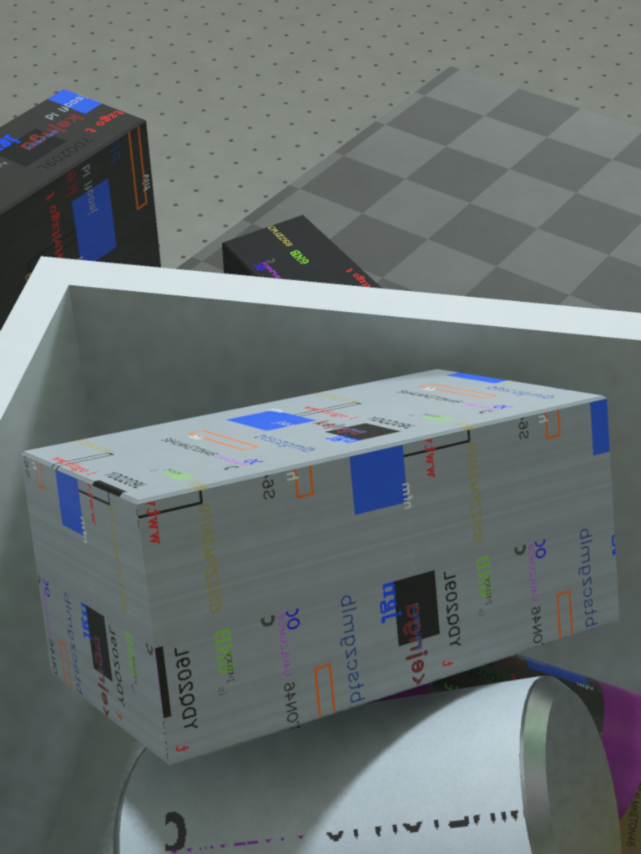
Pixel column 540, row 374 and the box located at column 319, row 551: which is further from the camera? Answer: pixel column 540, row 374
Quick one: depth of pixel column 91, row 730? (in millimetres) Just the number. Answer: 527
What is the true 3D distance from pixel column 618, row 635 to pixel column 160, row 234? (in millimetres) Just the number. Answer: 1551
whether pixel column 160, row 234 is farther from the viewer than pixel column 56, row 503
Write 1 for yes and 0 for no. Answer: 1
Can you tell how far pixel column 618, row 635 is from the camera? (in millimetres) Just the number. Answer: 514
How much distance separates the camera from pixel column 156, row 725? (in millimetres) Just the number. Answer: 325
If I'm looking through this camera, how far away is pixel column 300, row 414? (in millimetres) Just the number. Answer: 389
Kindly provide the distance between the box located at column 319, row 551 and pixel column 56, row 503. (in millimetres) Just the number. Answer: 69
